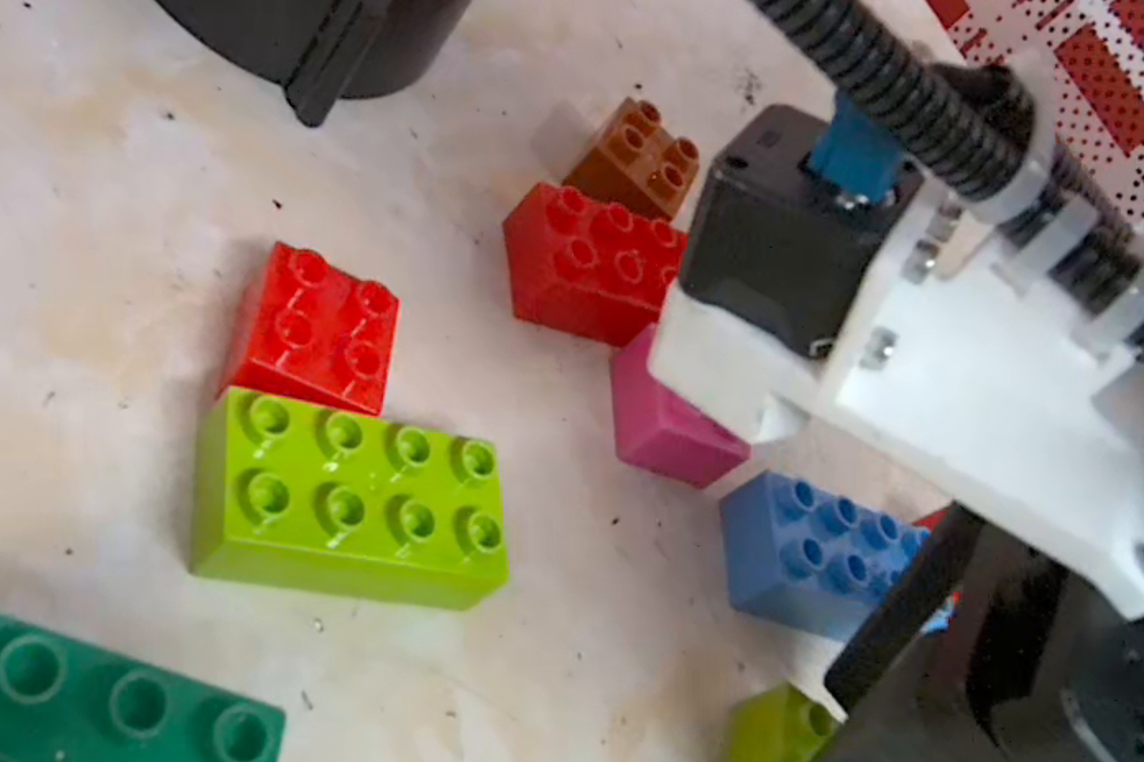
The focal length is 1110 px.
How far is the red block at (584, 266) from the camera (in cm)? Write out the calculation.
Real size ~ 3.6 cm
Edges: (563, 331), (605, 203)
Size in pixels = sqrt((605 - 563)**2 + (331 - 203)**2) = 135 px
Distance = focal length * real size / size in pixels = 1110 * 3.6 / 135 = 29.6 cm
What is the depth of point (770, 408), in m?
0.198
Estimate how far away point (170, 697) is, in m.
0.164
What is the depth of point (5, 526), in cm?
20.6
